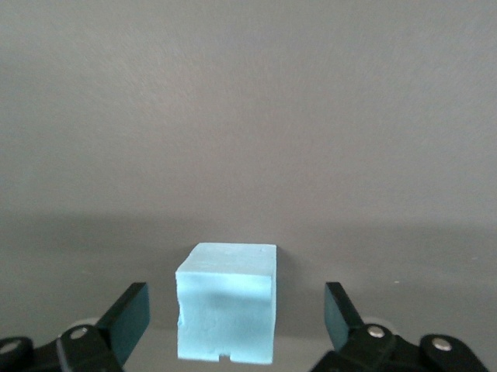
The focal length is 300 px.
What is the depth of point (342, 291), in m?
0.139
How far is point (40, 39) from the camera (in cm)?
23.4
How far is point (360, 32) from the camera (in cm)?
21.6
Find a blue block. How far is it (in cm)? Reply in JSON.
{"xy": [227, 310], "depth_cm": 17.9}
